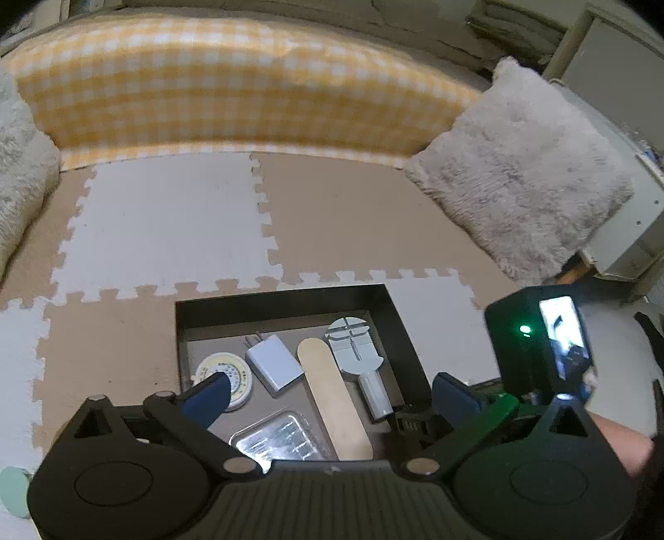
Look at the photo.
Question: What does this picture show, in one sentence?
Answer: It shows a black gripper in front of an open box of small household items on a foam-tiled floor, with fluffy cushions and yellow checked fabric nearby.

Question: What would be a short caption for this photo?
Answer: Gripper over a box of small items

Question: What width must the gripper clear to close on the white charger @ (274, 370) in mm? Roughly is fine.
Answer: 38 millimetres

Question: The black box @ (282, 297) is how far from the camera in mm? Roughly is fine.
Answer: 269 millimetres

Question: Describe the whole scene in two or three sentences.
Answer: A black gripper reaches towards an open dark box holding several small items, including a white plug adapter and a flat wooden stick. The box sits on a floor of beige and white interlocking foam tiles. Behind it are a yellow and white checked fabric surface and fluffy pale cushions, and a device with a green light and a lit screen is on the right.

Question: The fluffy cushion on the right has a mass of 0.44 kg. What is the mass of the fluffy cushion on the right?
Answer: The fluffy cushion on the right has a mass of 0.44 kg.

